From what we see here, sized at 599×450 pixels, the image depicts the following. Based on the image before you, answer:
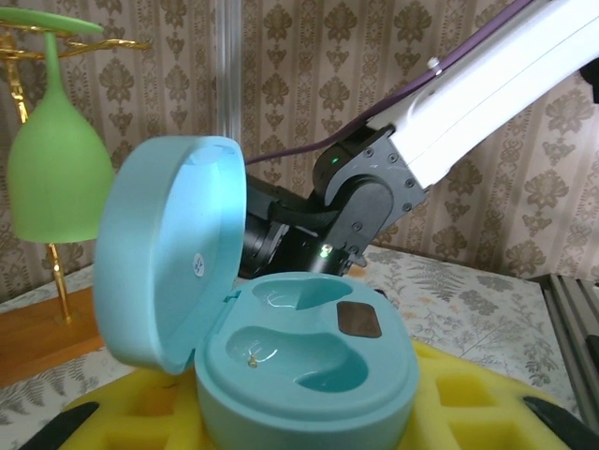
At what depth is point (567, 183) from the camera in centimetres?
63.6

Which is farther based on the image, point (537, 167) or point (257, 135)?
point (257, 135)

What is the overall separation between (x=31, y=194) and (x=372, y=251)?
584 millimetres

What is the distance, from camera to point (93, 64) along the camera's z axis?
22.27 inches

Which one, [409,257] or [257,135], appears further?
[257,135]

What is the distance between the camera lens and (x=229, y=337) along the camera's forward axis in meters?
0.065

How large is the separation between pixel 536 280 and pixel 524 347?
28.3 centimetres

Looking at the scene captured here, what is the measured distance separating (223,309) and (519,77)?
262 mm

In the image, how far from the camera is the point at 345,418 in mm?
49

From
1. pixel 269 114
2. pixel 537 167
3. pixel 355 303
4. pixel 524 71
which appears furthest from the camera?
pixel 269 114

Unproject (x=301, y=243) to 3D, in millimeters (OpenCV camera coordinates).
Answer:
(-1, 13, 277)

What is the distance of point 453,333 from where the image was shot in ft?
1.629

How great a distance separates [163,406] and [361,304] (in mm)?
45

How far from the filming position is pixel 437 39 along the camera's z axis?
65.6 cm

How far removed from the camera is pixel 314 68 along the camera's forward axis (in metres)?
0.767

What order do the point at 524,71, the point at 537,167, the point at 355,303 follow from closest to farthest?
the point at 355,303, the point at 524,71, the point at 537,167

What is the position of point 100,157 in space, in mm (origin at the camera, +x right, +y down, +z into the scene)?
(-173, -58, 309)

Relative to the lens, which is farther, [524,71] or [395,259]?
[395,259]

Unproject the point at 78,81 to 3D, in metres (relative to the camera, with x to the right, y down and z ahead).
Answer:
(-0.343, -0.220, 0.552)

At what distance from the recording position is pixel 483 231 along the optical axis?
0.719 metres

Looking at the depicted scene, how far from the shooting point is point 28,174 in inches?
10.95

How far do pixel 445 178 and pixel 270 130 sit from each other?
403mm

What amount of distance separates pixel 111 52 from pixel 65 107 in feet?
1.229
